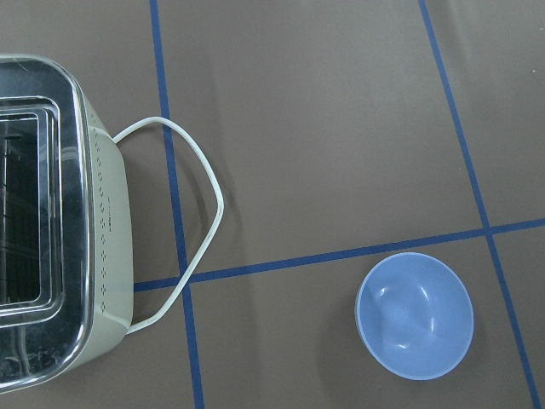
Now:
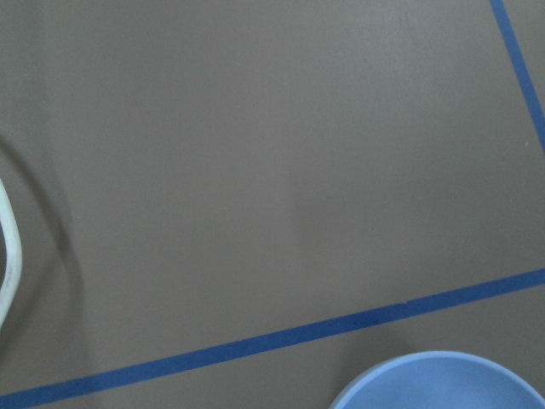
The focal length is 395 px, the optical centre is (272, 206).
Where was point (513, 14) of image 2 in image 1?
[457, 100]
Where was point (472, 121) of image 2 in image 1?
[433, 154]
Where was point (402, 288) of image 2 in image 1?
[395, 234]
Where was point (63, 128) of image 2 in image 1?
[230, 144]
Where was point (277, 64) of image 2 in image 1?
[336, 119]
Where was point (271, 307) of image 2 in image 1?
[332, 239]
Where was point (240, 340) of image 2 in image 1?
[317, 254]
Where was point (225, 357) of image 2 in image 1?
[310, 261]
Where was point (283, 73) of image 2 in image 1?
[340, 124]
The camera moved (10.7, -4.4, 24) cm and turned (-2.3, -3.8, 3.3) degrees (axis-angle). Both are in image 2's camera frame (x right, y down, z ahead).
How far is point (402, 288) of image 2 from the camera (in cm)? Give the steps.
Same point in image 1: (395, 234)
Lens distortion: small
Without the rotation = (395, 234) rotated by (2.3, 3.8, -3.3) degrees = (425, 211)
Shift in y = 211 - 288 = -77 px
Pixels from centre = 211 - 206 = 5 px
Depth = (focal length × move down - pixels from centre × move ahead) / shift = (395 × (-4.4) - 5 × 24) / (-77) = (-1738 - 120) / (-77) = -1858 / (-77) = 24.1 cm
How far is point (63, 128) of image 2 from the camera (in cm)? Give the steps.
Same point in image 1: (230, 144)
Lens distortion: small
Without the rotation = (230, 144) rotated by (2.3, 3.8, -3.3) degrees = (252, 130)
Shift in x = 252 - 63 = 189 px
Pixels from centre = 252 - 272 = -20 px
Depth = (focal length × move right - pixels from centre × move ahead) / shift = (395 × 10.7 - (-20) × 24) / 189 = (4226.5 - (-480)) / 189 = 4706.5 / 189 = 24.9 cm
